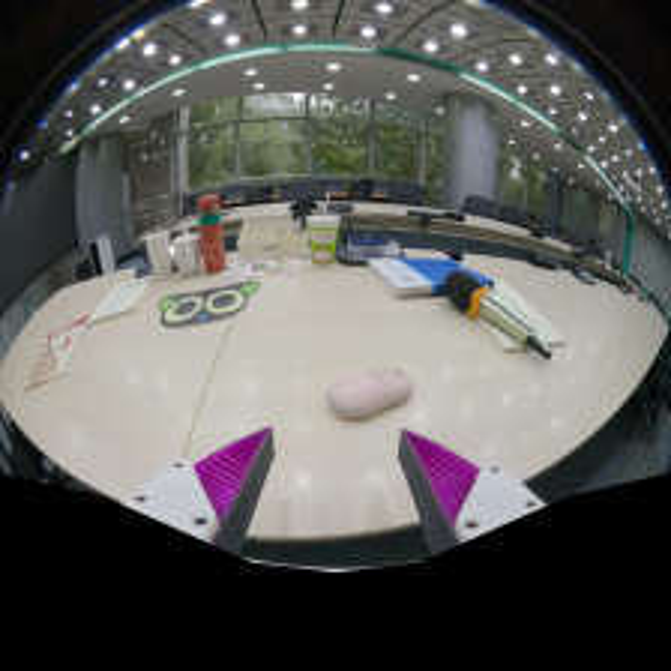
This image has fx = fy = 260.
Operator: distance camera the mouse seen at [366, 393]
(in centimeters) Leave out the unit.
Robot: 28.0
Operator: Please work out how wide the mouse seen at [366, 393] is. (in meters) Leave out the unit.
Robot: 0.049
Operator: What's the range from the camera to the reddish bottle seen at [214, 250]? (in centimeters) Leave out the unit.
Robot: 63.1
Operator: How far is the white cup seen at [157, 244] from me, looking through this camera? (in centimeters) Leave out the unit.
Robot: 58.3
